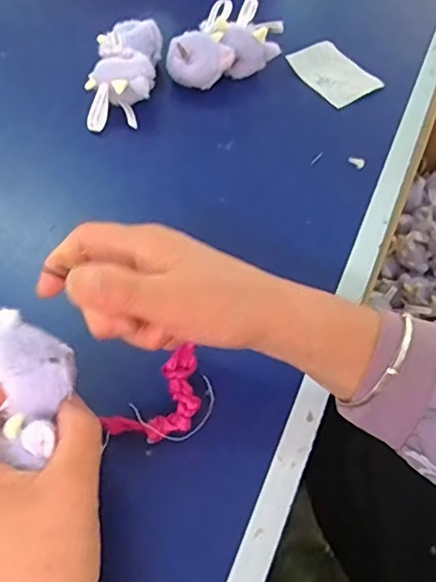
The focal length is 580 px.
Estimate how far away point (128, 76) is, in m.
0.532
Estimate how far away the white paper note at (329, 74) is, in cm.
58.8
